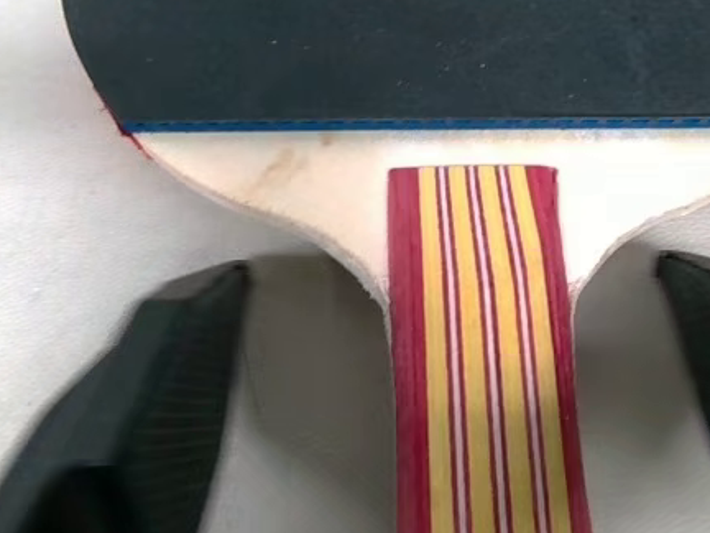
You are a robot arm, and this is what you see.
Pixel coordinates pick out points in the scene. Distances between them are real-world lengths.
Please estimate how far pixel (484,209) lies from pixel (130,214). Answer in a sentence.
=> In the real scene, pixel (484,209) and pixel (130,214) are separated by 2.4 in, point to point.
Let me know the depth of pixel (367,35). Answer in a sentence.
=> The distance from the camera to pixel (367,35) comes out to 4.1 in.
How much further away from here is pixel (130,214) than pixel (484,209)? Answer in a sentence.
=> Seen from the camera, pixel (130,214) lies further off than pixel (484,209) by about 0.9 in.
the depth at pixel (671,520)? Answer in a sentence.
=> Measured from the camera, pixel (671,520) is 3.6 in away.
Between pixel (357,495) and pixel (700,92), how far is it? Answer in a sentence.
=> A string stretched from pixel (700,92) to pixel (357,495) would measure 3.2 in.
Along the viewing direction, how far away is pixel (700,92)? Answer in a sentence.
=> Seen from the camera, pixel (700,92) lies at a depth of 3.8 in.
the depth at pixel (357,495)? Answer in a sentence.
=> Pixel (357,495) has a depth from the camera of 3.9 in.
In this picture, how far from the camera is pixel (467,66)? Answer in a sentence.
=> From the viewpoint of this photo, pixel (467,66) is 3.9 in away.
